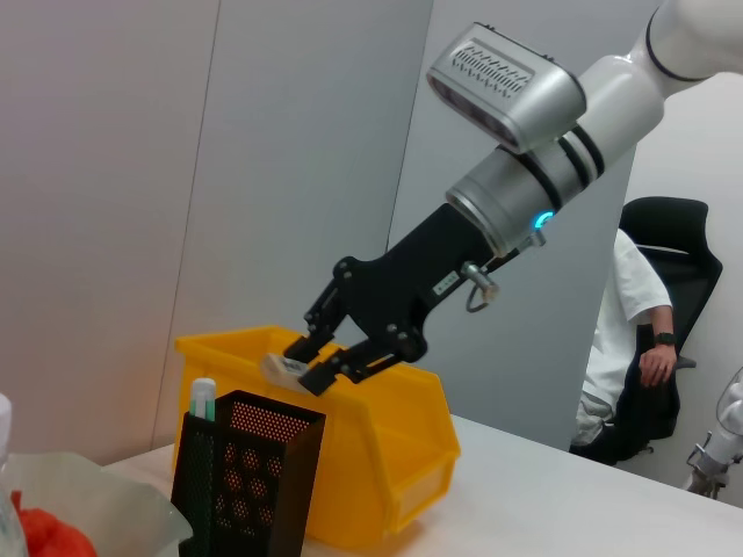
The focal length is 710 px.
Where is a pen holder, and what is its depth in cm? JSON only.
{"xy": [246, 467], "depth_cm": 43.3}
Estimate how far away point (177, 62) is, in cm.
58.2
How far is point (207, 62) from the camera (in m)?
0.614
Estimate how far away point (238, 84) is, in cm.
65.8
